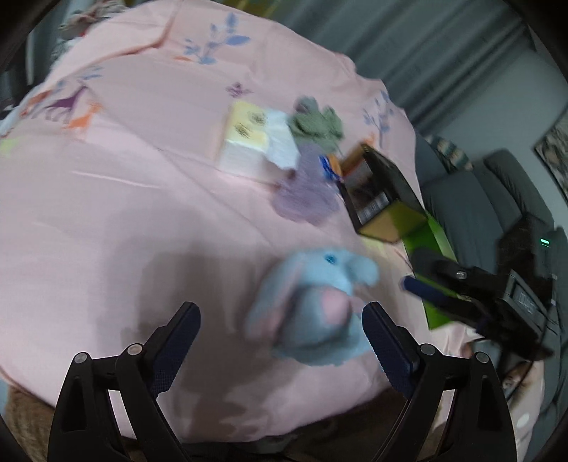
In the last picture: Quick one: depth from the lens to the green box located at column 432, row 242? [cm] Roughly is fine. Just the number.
36
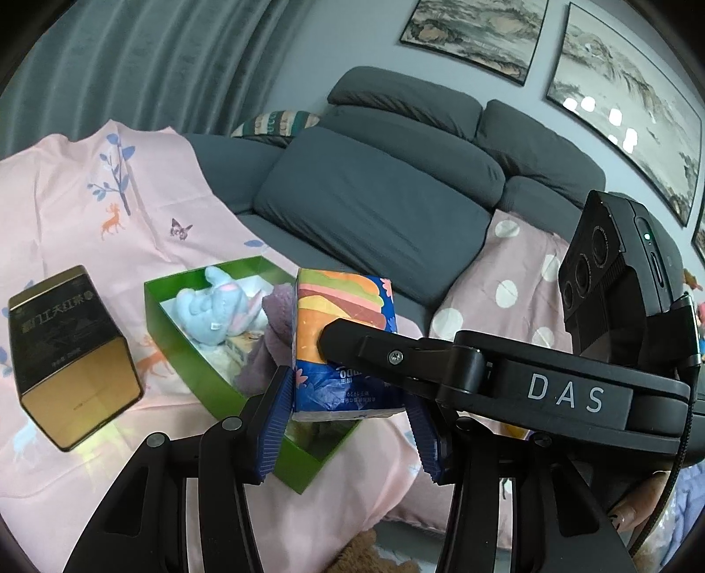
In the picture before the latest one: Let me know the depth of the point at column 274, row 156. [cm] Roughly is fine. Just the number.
22
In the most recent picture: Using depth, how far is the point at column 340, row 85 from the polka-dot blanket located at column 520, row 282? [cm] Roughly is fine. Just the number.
92
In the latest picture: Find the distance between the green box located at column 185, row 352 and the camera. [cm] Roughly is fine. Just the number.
22
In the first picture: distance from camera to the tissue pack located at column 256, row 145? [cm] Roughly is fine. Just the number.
23
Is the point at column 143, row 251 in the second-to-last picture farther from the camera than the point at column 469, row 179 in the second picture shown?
No.
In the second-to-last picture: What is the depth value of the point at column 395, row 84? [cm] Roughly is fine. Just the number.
89
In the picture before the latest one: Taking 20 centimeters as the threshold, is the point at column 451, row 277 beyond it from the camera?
No.
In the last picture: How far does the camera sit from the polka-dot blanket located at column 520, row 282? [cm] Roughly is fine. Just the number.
58
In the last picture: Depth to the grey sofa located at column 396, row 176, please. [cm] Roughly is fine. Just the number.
71
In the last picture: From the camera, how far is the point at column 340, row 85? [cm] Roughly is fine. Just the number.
79
